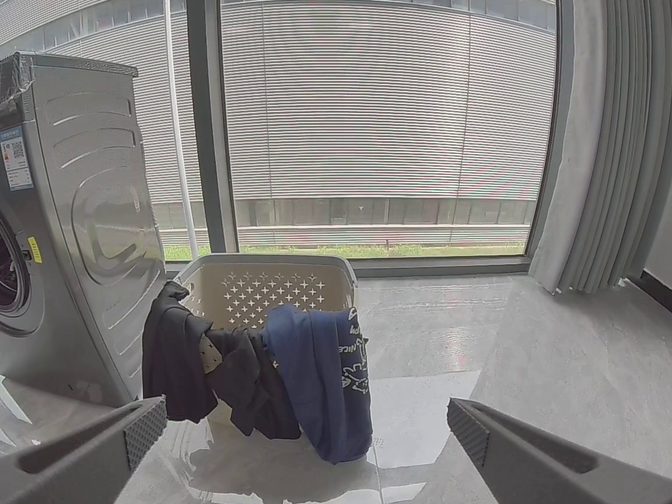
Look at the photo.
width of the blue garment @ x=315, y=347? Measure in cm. 14.2 centimeters or so.
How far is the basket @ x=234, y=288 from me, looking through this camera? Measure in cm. Approximately 76.3 centimeters.
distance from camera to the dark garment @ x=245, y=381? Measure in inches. Looks like 18.9 inches.
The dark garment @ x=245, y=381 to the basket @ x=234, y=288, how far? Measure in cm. 31.7 centimeters
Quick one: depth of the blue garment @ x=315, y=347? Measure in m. The blue garment @ x=315, y=347 sits about 0.472 meters away.
